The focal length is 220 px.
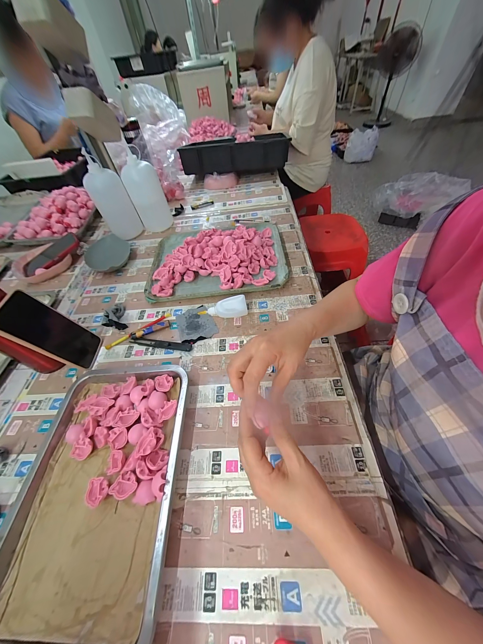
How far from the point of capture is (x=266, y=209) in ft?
2.286

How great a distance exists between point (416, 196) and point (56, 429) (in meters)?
2.094

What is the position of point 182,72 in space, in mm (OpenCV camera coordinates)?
(-350, -1481, 1288)

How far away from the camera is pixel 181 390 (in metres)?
0.348

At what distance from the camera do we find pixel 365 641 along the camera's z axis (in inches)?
7.96

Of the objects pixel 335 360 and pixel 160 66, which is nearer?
pixel 335 360

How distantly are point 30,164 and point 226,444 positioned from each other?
1278 mm

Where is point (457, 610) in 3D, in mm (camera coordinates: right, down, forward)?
(183, 245, 185)

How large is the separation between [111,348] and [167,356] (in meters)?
0.126

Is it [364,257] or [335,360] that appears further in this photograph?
[364,257]

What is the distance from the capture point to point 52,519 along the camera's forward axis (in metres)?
0.284

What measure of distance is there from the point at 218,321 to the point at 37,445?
358 mm

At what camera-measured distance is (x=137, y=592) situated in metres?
0.234

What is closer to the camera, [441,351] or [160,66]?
[441,351]

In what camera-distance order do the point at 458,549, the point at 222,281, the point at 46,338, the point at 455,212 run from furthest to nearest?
the point at 46,338 > the point at 222,281 > the point at 458,549 > the point at 455,212

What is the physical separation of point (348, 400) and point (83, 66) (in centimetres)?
99.8

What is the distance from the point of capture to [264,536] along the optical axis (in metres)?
0.254

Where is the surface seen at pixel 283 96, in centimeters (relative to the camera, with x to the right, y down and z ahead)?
(19.4, -104.0, 100.2)

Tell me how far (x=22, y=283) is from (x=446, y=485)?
2.982 ft

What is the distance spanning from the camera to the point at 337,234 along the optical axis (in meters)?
0.938

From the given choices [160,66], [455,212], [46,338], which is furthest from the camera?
[160,66]

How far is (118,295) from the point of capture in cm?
54.6

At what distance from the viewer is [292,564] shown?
237 millimetres
